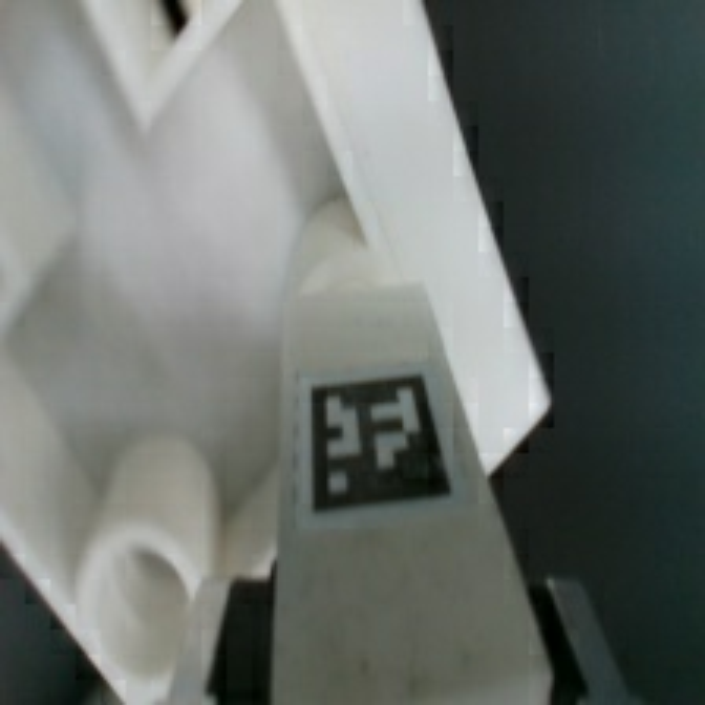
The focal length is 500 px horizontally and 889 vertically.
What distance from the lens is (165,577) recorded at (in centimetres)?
15.5

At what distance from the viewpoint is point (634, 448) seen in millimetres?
172

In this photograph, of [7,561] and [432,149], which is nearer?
[432,149]

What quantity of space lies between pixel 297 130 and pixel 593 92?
0.084 m

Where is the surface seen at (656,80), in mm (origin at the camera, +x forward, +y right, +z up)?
(142, 85, 43)

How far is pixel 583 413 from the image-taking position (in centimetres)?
16.6

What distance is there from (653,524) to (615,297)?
0.057m

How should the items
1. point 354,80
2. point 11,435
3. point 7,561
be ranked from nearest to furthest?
point 354,80 → point 11,435 → point 7,561

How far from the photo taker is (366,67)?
106mm

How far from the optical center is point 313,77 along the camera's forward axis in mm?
105

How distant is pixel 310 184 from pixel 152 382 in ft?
0.187

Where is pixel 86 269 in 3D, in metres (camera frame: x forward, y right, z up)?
(0.136, -0.074, 0.012)

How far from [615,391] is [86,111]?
16.4cm

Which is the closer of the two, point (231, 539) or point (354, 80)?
point (354, 80)

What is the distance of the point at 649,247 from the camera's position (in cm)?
15.4

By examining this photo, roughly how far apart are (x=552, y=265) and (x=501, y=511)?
5.1 centimetres

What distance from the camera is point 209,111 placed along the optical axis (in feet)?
0.424

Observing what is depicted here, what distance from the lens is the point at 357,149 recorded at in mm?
110

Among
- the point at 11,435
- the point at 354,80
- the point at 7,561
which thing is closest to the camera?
the point at 354,80

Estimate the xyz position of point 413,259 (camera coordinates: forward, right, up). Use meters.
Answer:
(0.117, 0.013, 0.012)

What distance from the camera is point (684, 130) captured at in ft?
0.481

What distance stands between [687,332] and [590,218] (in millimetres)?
44

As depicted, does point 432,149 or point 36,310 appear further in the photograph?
point 36,310
